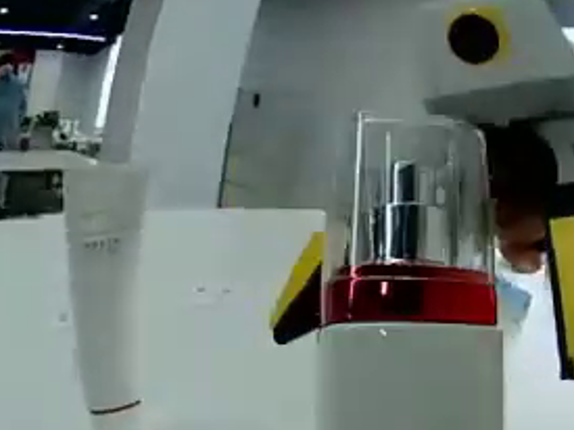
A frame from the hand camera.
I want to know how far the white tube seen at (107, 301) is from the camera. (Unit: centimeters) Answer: about 25.0 centimeters
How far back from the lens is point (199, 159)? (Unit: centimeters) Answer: about 288.7 centimeters
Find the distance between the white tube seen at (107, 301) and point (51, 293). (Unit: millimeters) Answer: about 332 millimeters
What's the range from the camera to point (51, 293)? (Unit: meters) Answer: about 0.512 meters
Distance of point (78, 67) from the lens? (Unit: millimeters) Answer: about 5644 millimeters
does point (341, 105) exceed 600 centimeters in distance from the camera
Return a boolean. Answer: false
